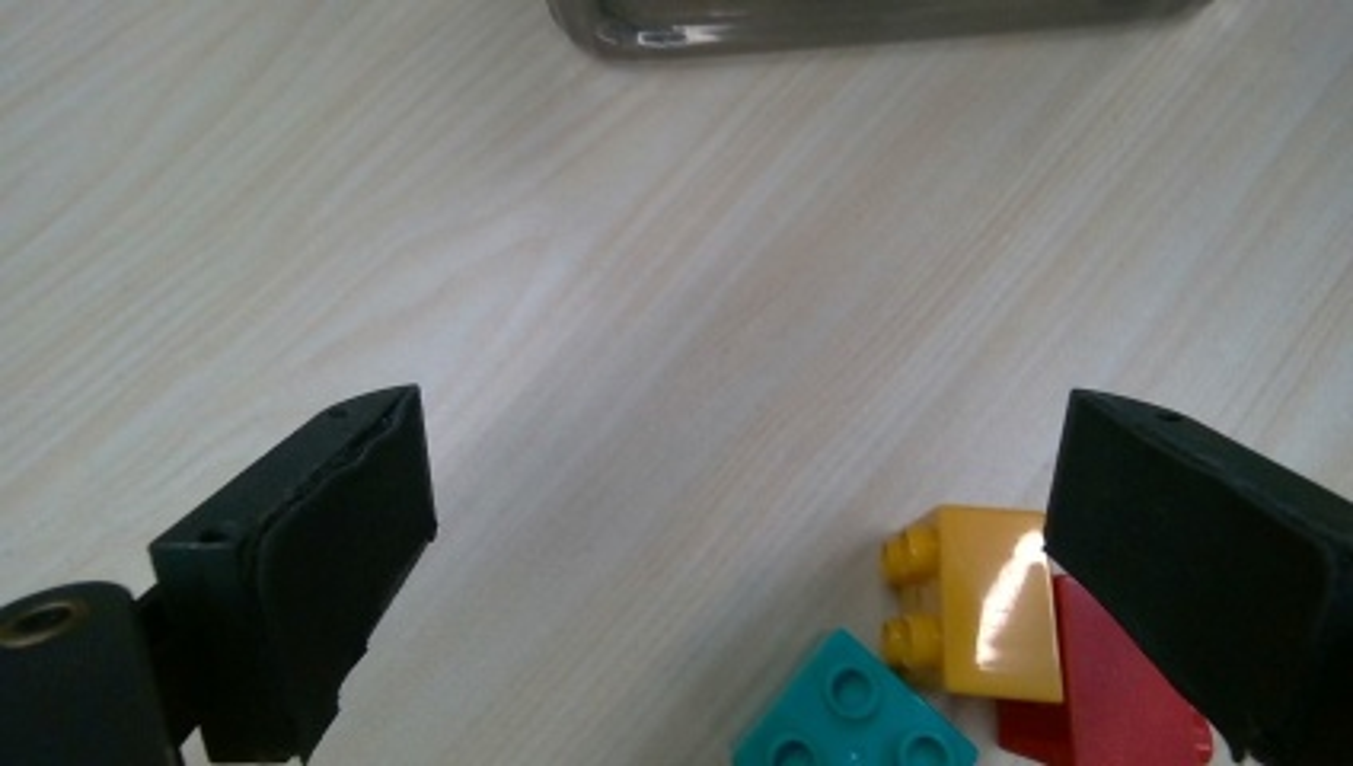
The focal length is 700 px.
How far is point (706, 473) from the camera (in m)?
0.162
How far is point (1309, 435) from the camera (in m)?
0.157
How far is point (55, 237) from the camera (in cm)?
19.7
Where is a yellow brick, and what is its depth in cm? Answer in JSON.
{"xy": [971, 643], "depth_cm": 11.7}
